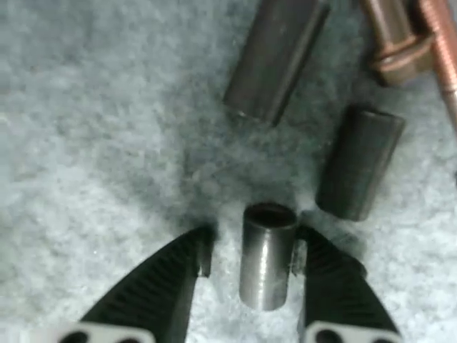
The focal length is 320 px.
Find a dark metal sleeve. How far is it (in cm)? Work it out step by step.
Position in the image: (268, 253)
Edge pixels: (241, 255), (291, 258)
Span in pixels = √((291 − 241)² + (258 − 255)²) = 50 px
Actual span ≈ 1.8 cm
Distance from the camera = focal length × actual span / span in pixels = 320 × 1.8 / 50 = 11.5 cm
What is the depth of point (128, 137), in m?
0.114
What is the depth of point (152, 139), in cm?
11.4
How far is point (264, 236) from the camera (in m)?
0.113
